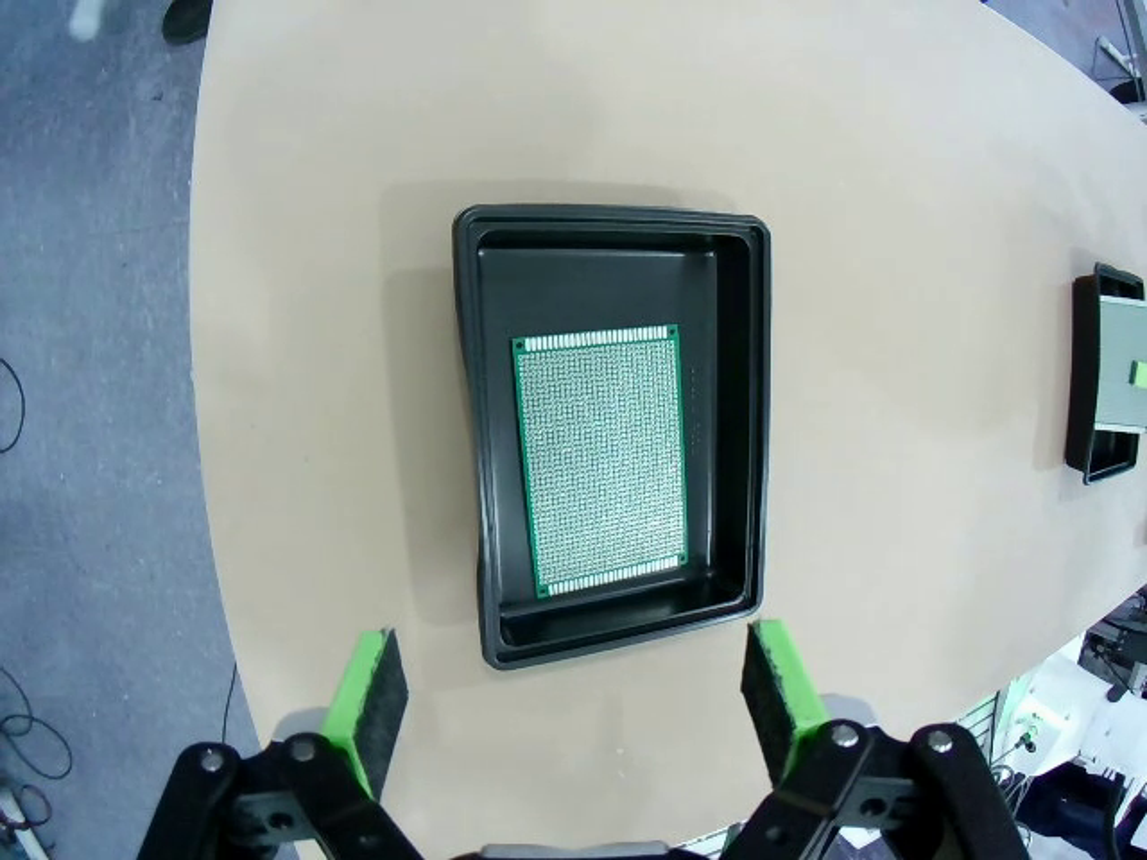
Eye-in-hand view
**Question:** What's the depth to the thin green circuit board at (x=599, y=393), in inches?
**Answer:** 11.3 inches

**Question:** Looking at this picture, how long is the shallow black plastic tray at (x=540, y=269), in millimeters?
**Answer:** 188 millimeters

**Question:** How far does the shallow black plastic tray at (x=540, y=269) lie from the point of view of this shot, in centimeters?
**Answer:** 27.0 centimeters

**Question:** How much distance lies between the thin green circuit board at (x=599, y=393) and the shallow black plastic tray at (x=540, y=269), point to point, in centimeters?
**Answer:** 6.1 centimeters

